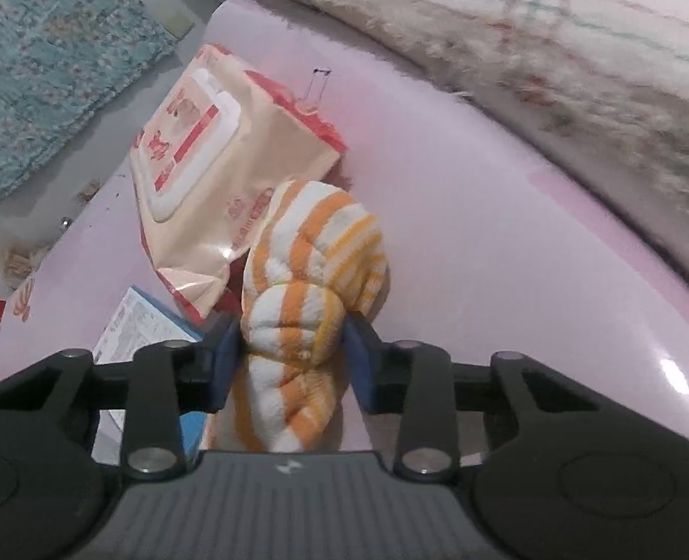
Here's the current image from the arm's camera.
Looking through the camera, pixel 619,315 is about 0.104 metres away.
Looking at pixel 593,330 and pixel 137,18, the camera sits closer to pixel 593,330.
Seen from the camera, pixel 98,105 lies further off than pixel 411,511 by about 1.378 metres.
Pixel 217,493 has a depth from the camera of 0.056 metres.
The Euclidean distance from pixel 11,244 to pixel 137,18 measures 1.070 metres.
